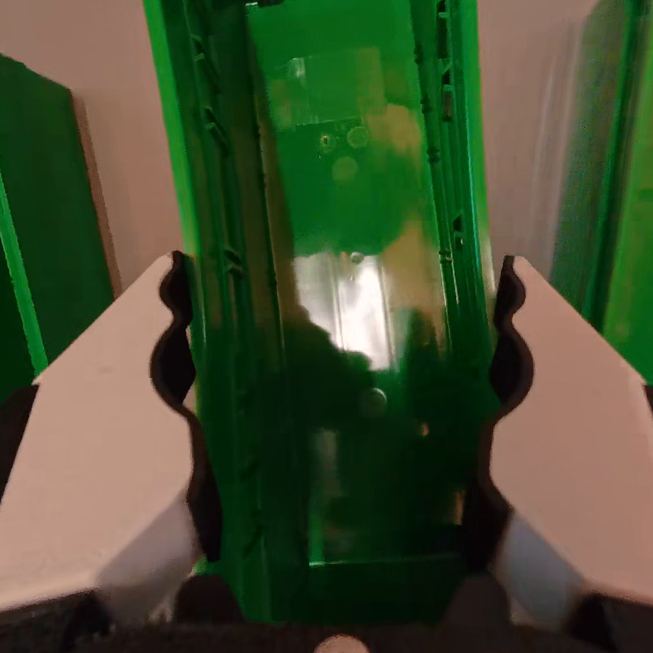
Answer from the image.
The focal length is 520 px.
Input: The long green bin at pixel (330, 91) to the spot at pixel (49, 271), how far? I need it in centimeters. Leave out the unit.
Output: 20.6
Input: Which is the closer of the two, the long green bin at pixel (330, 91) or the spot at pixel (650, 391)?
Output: spot at pixel (650, 391)
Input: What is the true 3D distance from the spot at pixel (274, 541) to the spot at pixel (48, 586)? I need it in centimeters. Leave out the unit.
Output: 14.6
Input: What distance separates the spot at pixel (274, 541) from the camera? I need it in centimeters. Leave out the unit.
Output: 19.9
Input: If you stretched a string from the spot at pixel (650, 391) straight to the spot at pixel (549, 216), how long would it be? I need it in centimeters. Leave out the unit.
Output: 29.4
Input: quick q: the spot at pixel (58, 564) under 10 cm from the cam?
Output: yes
